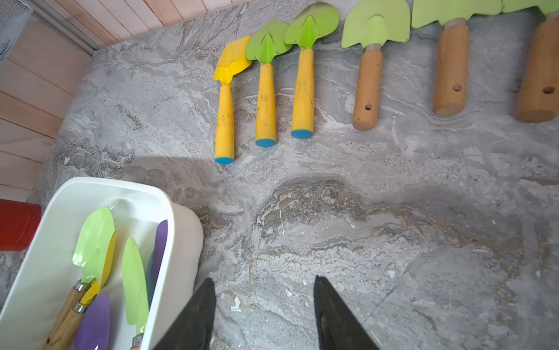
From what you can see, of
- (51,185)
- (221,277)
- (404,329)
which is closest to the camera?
(404,329)

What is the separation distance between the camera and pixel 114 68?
0.467 meters

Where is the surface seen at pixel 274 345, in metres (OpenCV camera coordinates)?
(-0.006, 0.152, 0.200)

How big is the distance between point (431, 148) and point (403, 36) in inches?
4.85

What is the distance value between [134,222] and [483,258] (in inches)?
15.86

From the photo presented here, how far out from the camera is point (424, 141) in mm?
209

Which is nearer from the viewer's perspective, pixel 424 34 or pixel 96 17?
pixel 424 34

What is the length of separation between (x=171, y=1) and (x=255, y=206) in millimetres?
466

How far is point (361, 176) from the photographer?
0.218m

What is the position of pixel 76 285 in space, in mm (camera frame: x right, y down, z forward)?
(-287, 145, 275)

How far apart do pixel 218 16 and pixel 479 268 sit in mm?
489

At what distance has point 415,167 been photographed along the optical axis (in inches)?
8.07

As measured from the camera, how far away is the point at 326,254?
0.208 metres

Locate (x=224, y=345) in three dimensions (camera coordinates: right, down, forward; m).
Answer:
(-0.057, 0.165, 0.214)

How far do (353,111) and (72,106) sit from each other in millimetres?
671

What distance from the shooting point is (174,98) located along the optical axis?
35.7 cm

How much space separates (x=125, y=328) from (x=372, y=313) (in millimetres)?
293

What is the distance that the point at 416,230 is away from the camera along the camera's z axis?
7.51 inches

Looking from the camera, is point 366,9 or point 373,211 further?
point 366,9

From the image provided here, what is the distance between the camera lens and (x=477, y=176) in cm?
18.8

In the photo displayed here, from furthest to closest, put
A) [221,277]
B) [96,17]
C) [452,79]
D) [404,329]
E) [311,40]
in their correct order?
[96,17], [311,40], [221,277], [452,79], [404,329]

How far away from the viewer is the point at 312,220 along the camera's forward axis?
221 mm
